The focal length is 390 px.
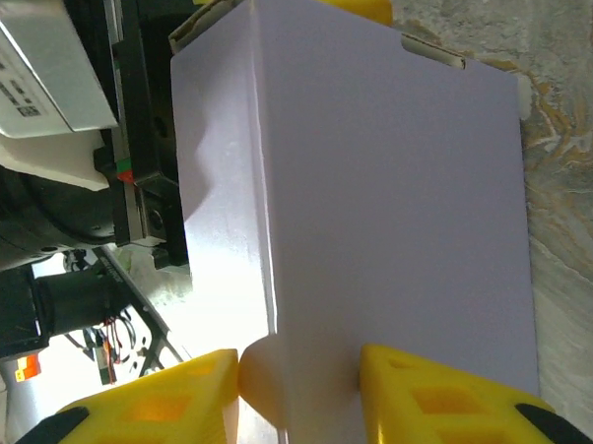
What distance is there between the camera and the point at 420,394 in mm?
71

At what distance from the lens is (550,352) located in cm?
17.4

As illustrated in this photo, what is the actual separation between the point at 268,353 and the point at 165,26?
0.104 meters

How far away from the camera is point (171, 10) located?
0.120 metres

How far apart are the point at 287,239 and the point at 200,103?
0.133 ft

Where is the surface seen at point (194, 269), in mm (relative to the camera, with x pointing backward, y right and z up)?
(-106, -28, -13)

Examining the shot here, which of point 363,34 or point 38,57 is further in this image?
point 363,34

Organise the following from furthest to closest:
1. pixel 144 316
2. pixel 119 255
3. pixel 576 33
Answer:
pixel 119 255
pixel 144 316
pixel 576 33

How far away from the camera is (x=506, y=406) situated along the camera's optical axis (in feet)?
0.206

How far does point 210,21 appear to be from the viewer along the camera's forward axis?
8.9 cm

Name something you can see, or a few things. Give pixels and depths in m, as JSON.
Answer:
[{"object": "paper box", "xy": [395, 210], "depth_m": 0.110}]

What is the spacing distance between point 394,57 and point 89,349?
1.629ft

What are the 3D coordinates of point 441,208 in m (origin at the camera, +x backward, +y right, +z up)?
(-0.126, 0.048, 0.005)

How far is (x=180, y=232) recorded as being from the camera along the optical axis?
0.417 ft

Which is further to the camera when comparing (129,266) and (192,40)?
(129,266)

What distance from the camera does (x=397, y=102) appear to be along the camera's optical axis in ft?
0.368

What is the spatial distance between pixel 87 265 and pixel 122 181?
1.219 feet

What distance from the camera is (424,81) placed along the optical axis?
12.2 cm
